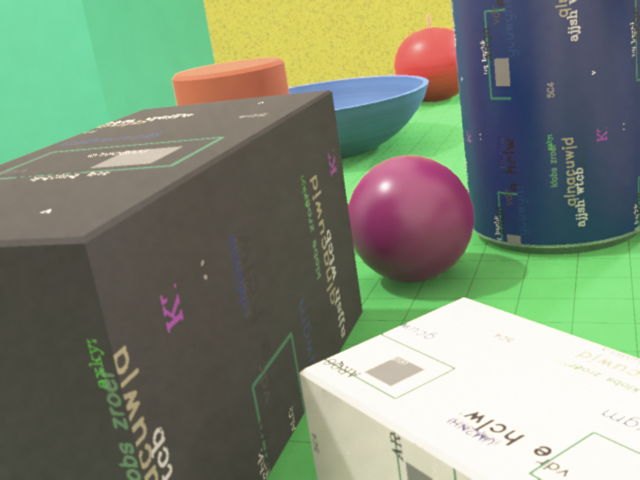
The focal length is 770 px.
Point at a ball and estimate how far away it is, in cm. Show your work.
Position in the image: (410, 218)
Edge pixels: (403, 156), (421, 280)
Size in pixels = sqrt((421 - 403)**2 + (280 - 156)**2) = 125 px
Actual size ~ 4.1 cm
Distance = focal length * actual size / size in pixels = 770 * 4.1 / 125 = 25.3 cm
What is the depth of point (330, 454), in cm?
13.7
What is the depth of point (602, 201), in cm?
25.9
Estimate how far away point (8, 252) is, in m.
0.12
